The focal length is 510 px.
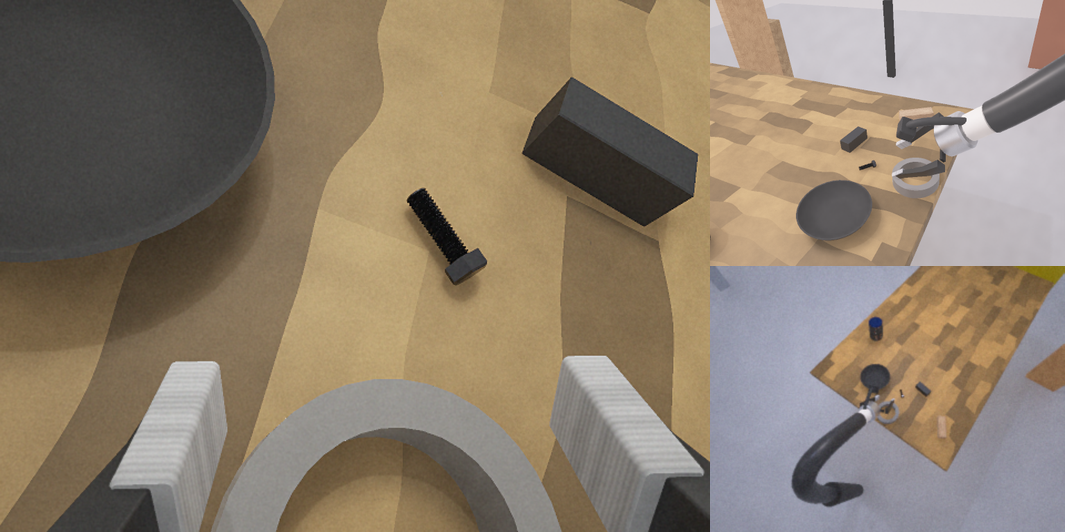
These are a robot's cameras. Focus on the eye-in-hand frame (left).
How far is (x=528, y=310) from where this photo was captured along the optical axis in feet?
0.717

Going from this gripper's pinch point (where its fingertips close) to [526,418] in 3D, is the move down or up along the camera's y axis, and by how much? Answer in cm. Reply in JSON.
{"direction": "down", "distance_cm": 3.3}

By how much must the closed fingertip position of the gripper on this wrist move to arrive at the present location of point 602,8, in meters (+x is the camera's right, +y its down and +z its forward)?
(0.158, -0.199, 0.236)

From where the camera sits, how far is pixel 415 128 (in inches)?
9.59

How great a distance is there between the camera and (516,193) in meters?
0.245

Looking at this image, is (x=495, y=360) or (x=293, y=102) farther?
(x=293, y=102)

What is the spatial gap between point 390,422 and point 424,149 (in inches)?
5.31

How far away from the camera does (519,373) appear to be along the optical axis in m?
0.204

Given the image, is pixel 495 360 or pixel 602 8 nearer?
pixel 495 360

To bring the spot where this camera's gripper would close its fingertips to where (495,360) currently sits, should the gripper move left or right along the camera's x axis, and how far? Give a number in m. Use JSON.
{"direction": "right", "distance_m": 0.049}

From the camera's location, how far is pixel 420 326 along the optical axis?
0.200m

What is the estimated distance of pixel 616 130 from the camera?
0.780 feet

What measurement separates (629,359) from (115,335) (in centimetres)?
20.8

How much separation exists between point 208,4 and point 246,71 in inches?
1.38

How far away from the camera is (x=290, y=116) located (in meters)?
0.225

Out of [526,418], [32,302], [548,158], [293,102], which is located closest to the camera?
[32,302]

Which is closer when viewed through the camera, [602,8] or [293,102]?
[293,102]

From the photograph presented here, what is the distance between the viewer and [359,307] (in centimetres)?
19.6

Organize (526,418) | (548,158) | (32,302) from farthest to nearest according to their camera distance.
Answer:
(548,158)
(526,418)
(32,302)

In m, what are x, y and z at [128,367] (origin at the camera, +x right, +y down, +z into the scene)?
(-0.073, 0.033, 0.163)

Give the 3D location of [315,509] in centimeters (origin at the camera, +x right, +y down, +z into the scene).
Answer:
(-1.3, 7.7, 16.2)

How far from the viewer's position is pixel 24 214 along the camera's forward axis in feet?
0.547

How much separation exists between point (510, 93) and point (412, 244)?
120 mm

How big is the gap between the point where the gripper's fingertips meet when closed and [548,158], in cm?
19.1

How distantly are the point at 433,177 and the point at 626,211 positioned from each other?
0.345ft

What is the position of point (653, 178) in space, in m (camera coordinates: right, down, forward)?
(0.139, -0.041, 0.237)
